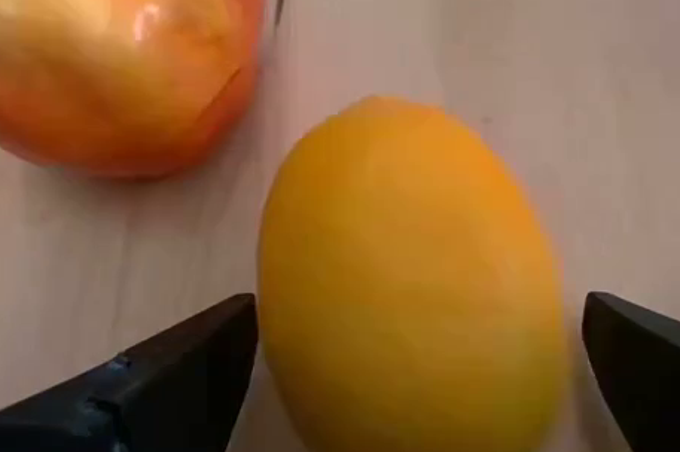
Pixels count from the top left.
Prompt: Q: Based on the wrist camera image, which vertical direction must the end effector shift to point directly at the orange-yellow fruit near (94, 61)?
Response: up

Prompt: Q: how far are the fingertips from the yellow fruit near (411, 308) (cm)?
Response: 3.6 centimeters

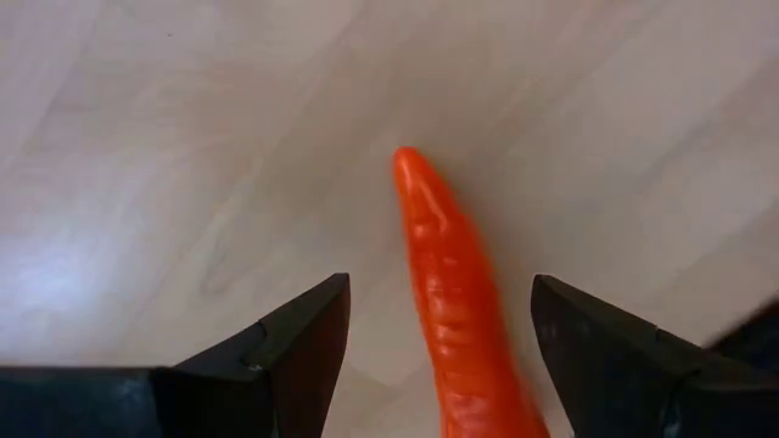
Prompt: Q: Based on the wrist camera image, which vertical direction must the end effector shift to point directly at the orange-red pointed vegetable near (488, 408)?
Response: down

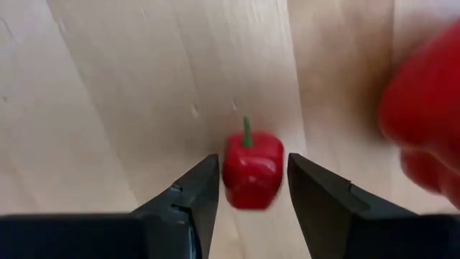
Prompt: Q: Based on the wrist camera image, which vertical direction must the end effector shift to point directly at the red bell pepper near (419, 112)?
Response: up

